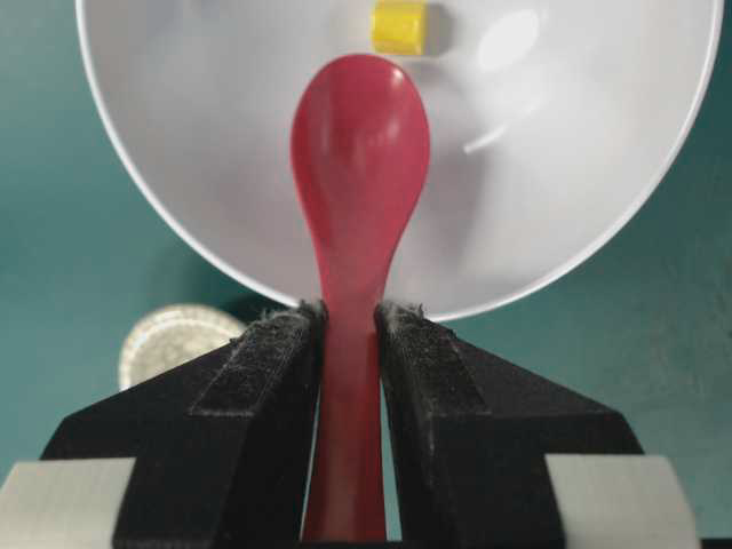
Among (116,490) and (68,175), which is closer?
(116,490)

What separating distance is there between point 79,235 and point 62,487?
0.22m

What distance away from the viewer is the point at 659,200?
236mm

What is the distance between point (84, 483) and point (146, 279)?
0.22m

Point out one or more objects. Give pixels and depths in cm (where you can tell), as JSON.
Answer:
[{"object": "spoon", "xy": [357, 160]}, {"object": "bowl", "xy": [572, 206], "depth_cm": 18.8}, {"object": "yellow block", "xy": [399, 25], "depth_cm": 20.0}]

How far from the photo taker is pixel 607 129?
18.7 centimetres

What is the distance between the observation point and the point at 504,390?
0.10 m

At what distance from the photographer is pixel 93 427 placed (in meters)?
0.09

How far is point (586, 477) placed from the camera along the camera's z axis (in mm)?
76

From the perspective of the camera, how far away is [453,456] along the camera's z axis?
7.9 centimetres

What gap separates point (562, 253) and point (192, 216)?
0.09 m

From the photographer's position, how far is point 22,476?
0.08m

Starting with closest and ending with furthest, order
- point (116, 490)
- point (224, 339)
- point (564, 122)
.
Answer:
1. point (116, 490)
2. point (564, 122)
3. point (224, 339)

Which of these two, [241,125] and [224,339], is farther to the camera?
[224,339]

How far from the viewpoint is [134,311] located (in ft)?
0.95

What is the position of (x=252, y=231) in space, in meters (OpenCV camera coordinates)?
(-0.029, -0.015, 0.201)

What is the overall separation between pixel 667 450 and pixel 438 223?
131 millimetres

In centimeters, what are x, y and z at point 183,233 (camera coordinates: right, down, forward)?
(-4.5, -1.3, 19.0)
